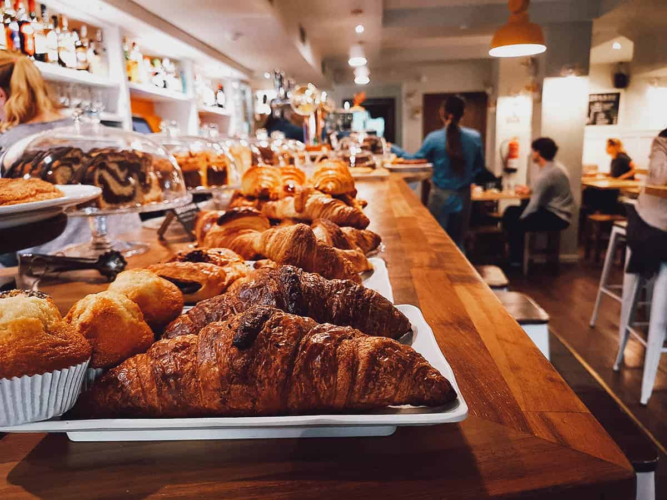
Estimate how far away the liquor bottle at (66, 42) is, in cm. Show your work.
Endpoints: (64, 17), (68, 68)
True span ≈ 37.0 cm
Span in pixels = √((68 − 64)² + (68 − 17)²) = 51 px
Focal length ≈ 480 px
Depth = focal length × true span ÷ span in pixels = 480 × 37.0 ÷ 51 = 348.2 cm
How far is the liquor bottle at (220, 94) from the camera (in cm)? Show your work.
Endpoints: (220, 83), (220, 107)
True span ≈ 34.1 cm
Span in pixels = 107 − 83 = 24 px
Depth = focal length × true span ÷ span in pixels = 480 × 34.1 ÷ 24 = 682.0 cm
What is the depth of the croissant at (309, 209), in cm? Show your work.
Endpoints: (261, 207), (369, 219)
True span ≈ 33.9 cm
Span in pixels = √((369 − 261)² + (219 − 207)²) = 109 px
Depth = focal length × true span ÷ span in pixels = 480 × 33.9 ÷ 109 = 149.3 cm
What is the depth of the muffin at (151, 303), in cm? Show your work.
Endpoints: (122, 272), (174, 319)
True span ≈ 11.0 cm
Span in pixels = √((174 − 122)² + (319 − 272)²) = 70 px
Depth = focal length × true span ÷ span in pixels = 480 × 11.0 ÷ 70 = 75.4 cm
